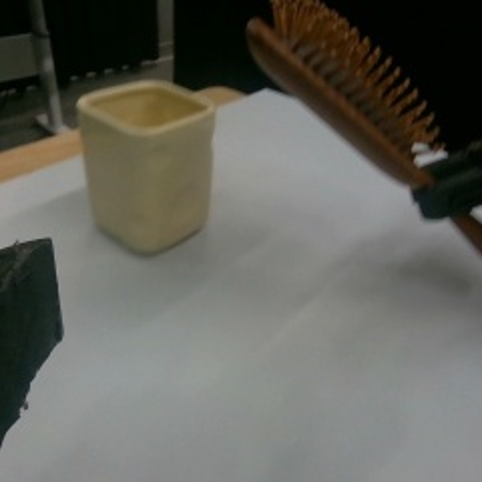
Sanity check: how long is the cup @ (165, 217) really?
14 cm
I'm wondering whether the cup @ (165, 217) is less wide than 6.3 cm.
no
please estimate depth for the cup @ (165, 217)
33 cm
